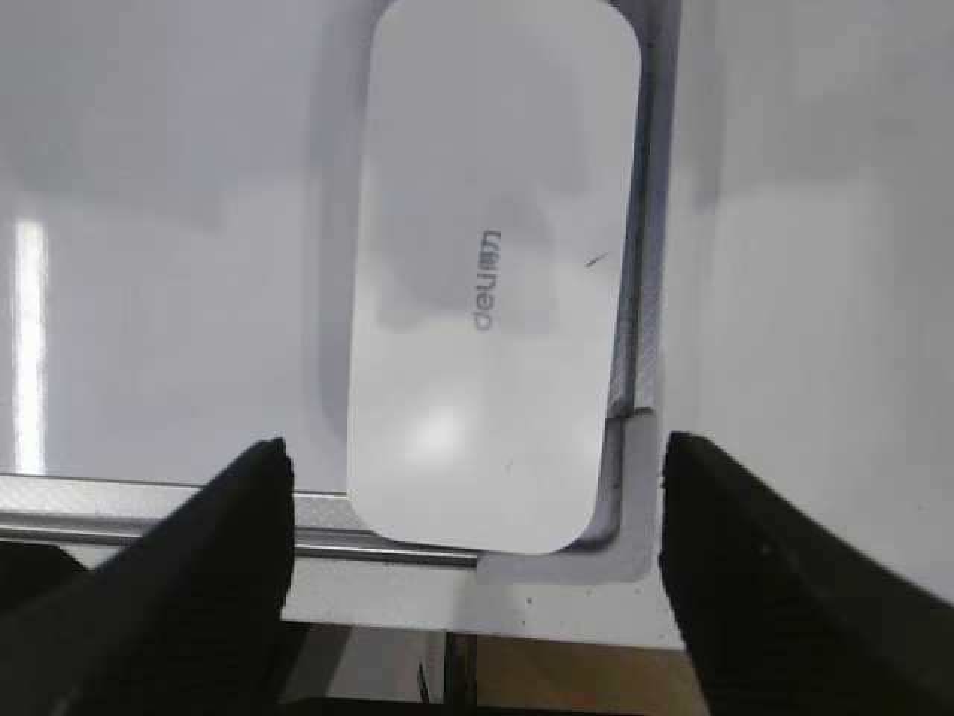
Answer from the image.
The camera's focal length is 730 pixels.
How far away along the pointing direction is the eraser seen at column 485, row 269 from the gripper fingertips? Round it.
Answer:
2 inches
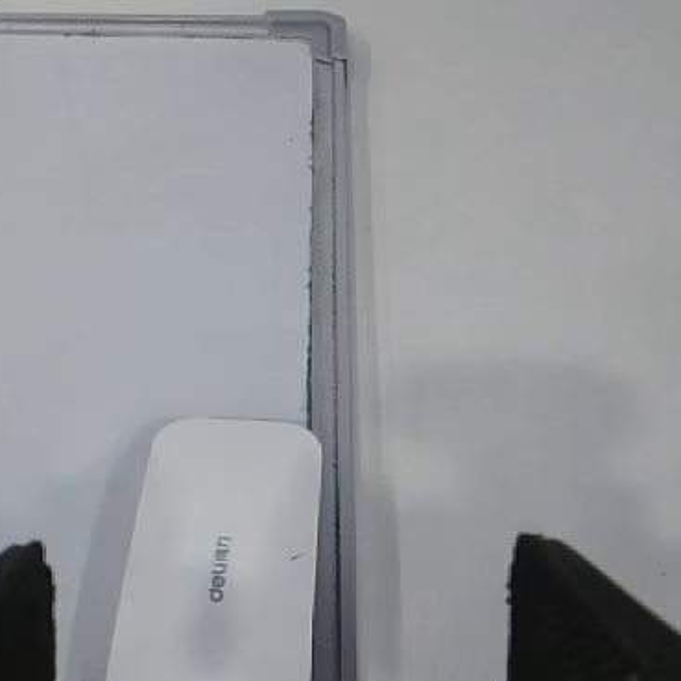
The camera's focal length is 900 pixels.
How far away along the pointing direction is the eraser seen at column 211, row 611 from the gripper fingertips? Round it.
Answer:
5 inches
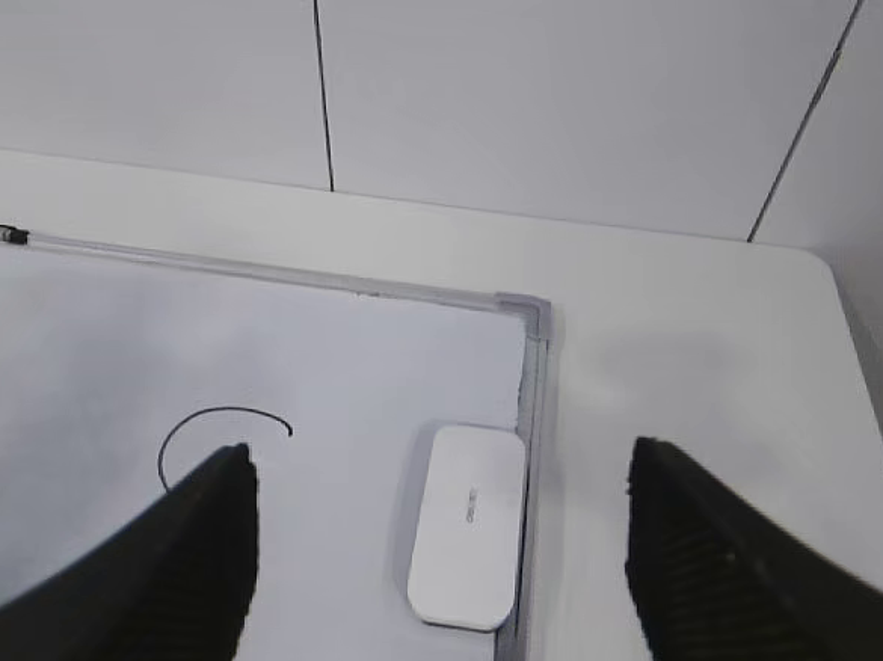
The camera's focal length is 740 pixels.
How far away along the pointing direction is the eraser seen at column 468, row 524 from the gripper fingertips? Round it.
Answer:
10 inches
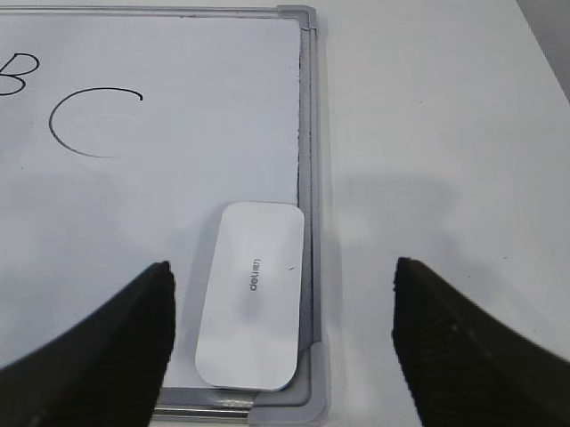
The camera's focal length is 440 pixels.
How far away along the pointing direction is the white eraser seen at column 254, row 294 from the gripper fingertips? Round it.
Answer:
5 inches
